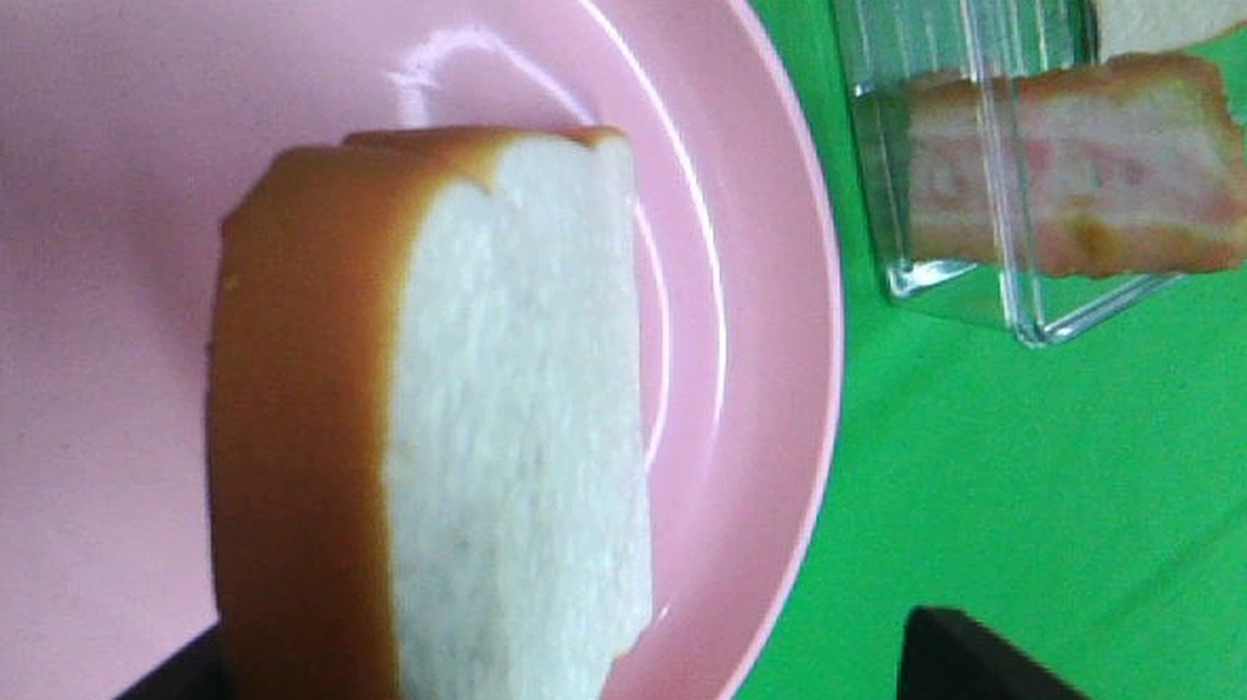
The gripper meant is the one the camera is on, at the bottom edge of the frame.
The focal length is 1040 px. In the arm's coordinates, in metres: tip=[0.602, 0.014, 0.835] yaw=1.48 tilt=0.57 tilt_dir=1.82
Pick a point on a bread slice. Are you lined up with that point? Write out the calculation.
Bread slice: at (1159, 1)
Where the gripper would land: (313, 496)
Gap right in the image ~ 0.235 m
Gap up in the image ~ 0.117 m
Image right, in the arm's axes = (cos(yaw), sin(yaw)) = (cos(1.48), sin(1.48)) = (0.091, 0.996)
Image up, in the arm's axes = (-sin(yaw), cos(yaw)) = (-0.996, 0.091)
Move = gap right * image right + gap up * image up = 0.235 * (0.091, 0.996) + 0.117 * (-0.996, 0.091) = (-0.095, 0.245) m
Target = tip + move = (0.602, 0.014) + (-0.095, 0.245) = (0.507, 0.259) m
Length of the move = sqrt((-0.095)**2 + 0.245**2) = 0.263 m
Lined up (within 0.02 m)? 0.263 >= 0.02, so no
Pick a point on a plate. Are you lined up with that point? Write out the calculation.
Plate: at (104, 102)
Where the gripper would land: (313, 496)
Gap right in the image ~ -0.033 m
Gap up in the image ~ 0.070 m
Image right, in the arm's axes = (cos(yaw), sin(yaw)) = (cos(1.48), sin(1.48)) = (0.091, 0.996)
Image up, in the arm's axes = (-sin(yaw), cos(yaw)) = (-0.996, 0.091)
Move = gap right * image right + gap up * image up = -0.033 * (0.091, 0.996) + 0.070 * (-0.996, 0.091) = (-0.073, -0.026) m
Target = tip + move = (0.602, 0.014) + (-0.073, -0.026) = (0.529, -0.012) m
Length of the move = sqrt((-0.073)**2 + (-0.026)**2) = 0.077 m
Lined up (within 0.02 m)? 0.077 >= 0.02, so no
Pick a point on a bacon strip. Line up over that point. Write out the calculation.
Bacon strip: at (1134, 144)
Where the gripper would land: (313, 496)
Gap right in the image ~ 0.141 m
Gap up in the image ~ 0.070 m
Image right, in the arm's axes = (cos(yaw), sin(yaw)) = (cos(1.48), sin(1.48)) = (0.091, 0.996)
Image up, in the arm's axes = (-sin(yaw), cos(yaw)) = (-0.996, 0.091)
Move = gap right * image right + gap up * image up = 0.141 * (0.091, 0.996) + 0.070 * (-0.996, 0.091) = (-0.057, 0.147) m
Target = tip + move = (0.602, 0.014) + (-0.057, 0.147) = (0.545, 0.161) m
Length of the move = sqrt((-0.057)**2 + 0.147**2) = 0.158 m
Lined up already (within 0.02 m)? 0.158 >= 0.02, so no
